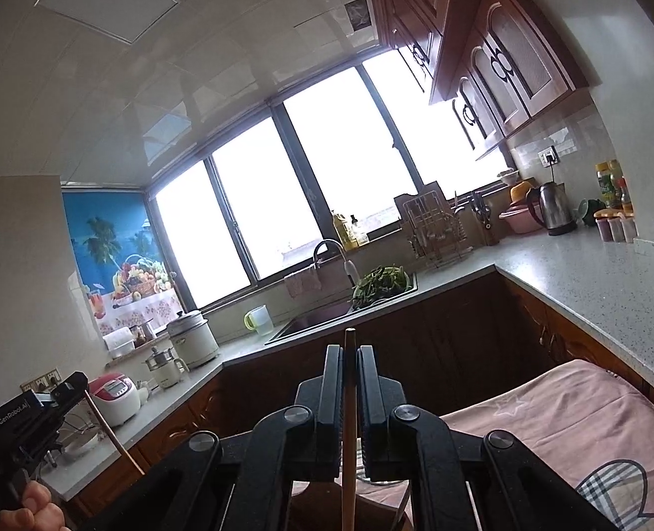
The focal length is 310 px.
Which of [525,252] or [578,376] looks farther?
[525,252]

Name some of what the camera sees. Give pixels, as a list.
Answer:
- chopstick (348, 471)
- pink cloth (589, 431)
- counter (614, 291)

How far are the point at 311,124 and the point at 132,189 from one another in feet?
5.270

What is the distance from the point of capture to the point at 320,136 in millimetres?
2016

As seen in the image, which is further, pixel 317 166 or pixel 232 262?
pixel 232 262

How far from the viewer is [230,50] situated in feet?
4.215

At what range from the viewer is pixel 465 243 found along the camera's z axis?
1512 millimetres

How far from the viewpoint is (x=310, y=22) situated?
128.6 centimetres

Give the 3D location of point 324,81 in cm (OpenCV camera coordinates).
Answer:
(-3.8, -132.6, 193.6)

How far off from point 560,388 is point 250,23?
1769 mm

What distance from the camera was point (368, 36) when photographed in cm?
158.7

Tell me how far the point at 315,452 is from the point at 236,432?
1.629 meters

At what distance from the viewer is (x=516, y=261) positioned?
1.005m

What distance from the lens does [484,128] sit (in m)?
1.257

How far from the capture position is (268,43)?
1.352m

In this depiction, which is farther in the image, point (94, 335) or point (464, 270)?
point (94, 335)

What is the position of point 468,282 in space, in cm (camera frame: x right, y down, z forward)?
(57.8, 6.9, 116.6)

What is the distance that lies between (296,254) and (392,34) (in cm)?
162.3
